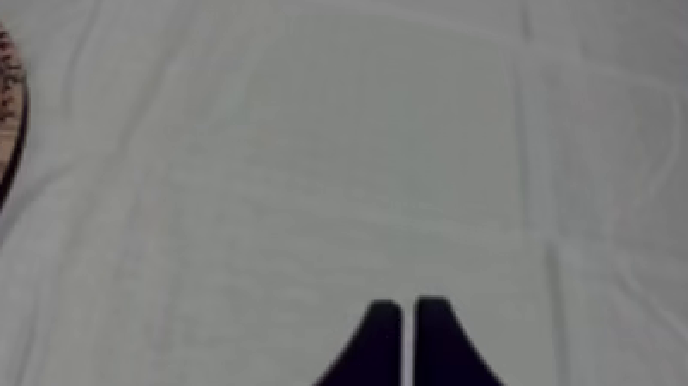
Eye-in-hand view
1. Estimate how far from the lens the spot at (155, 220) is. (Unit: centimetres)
32.5cm
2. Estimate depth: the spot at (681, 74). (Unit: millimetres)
473mm
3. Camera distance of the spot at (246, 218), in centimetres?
33.1cm
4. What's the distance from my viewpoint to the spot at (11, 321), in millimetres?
274mm
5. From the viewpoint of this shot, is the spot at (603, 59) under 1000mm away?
Yes
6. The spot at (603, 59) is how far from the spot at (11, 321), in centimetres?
42.8cm
